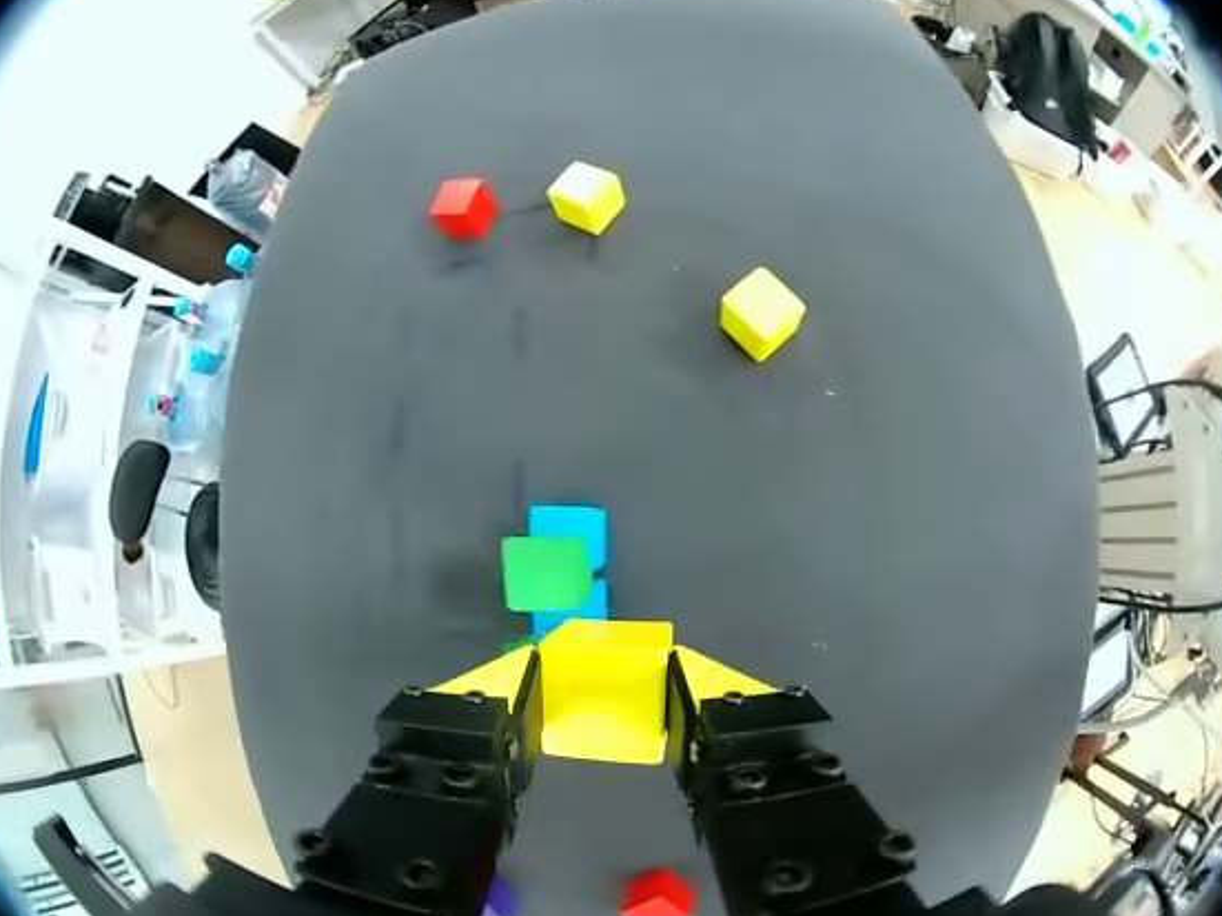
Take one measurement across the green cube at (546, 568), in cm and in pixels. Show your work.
Real size ≈ 3.0 cm
Edge pixels: (546, 537), (546, 611)
Apparent size = 611 − 537 = 74 px
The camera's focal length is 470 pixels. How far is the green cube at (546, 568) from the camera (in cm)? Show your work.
Distance from the camera = focal length × real size ÷ apparent size = 470 × 3.0 ÷ 74 = 19.1 cm
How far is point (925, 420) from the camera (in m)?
0.209
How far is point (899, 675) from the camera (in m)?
0.198
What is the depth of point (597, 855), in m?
0.218
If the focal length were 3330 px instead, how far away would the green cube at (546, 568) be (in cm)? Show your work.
Distance from the camera = focal length × real size ÷ apparent size = 3330 × 3.0 ÷ 74 = 135.0 cm
